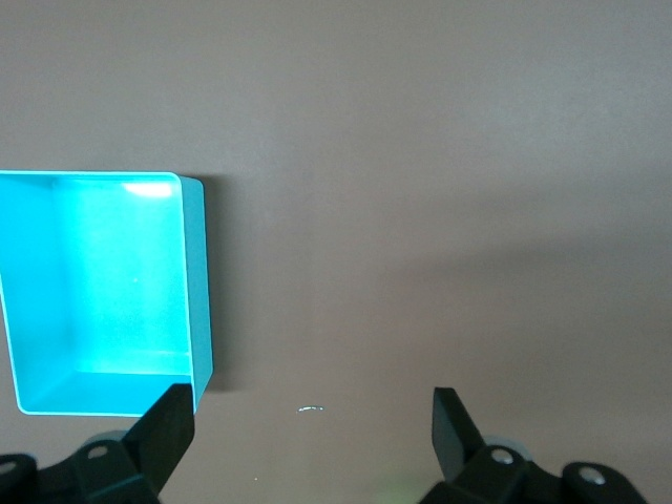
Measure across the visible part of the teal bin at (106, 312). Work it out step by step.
Physical span ≈ 33.3 cm
Edges: (106, 172), (106, 415)
Apparent span = 415 - 172 = 243 px
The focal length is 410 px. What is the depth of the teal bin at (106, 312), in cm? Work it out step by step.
Depth = focal length · physical span / apparent span = 410 · 33.3 / 243 = 56.2 cm
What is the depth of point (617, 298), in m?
0.594
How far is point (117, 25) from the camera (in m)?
0.533
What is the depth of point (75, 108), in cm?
55.6
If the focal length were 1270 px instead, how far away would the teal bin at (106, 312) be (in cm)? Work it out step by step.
Depth = focal length · physical span / apparent span = 1270 · 33.3 / 243 = 174.0 cm
